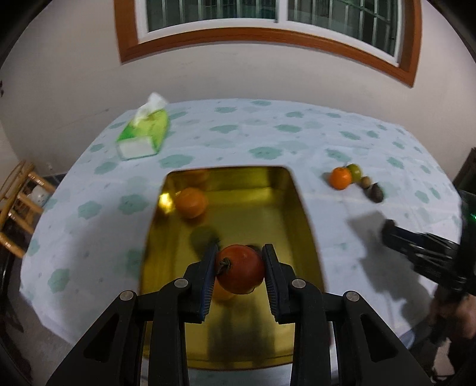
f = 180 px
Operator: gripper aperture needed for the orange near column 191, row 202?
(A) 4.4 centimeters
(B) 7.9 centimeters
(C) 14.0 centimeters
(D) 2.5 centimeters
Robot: A
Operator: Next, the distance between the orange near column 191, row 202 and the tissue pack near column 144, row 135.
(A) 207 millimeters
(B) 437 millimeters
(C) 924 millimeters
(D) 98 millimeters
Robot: A
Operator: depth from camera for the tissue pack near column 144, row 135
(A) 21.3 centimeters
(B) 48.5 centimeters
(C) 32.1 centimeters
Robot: C
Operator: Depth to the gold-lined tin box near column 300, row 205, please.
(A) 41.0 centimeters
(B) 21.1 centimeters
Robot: B
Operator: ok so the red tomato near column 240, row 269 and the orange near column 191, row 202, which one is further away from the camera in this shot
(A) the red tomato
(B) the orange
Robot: B
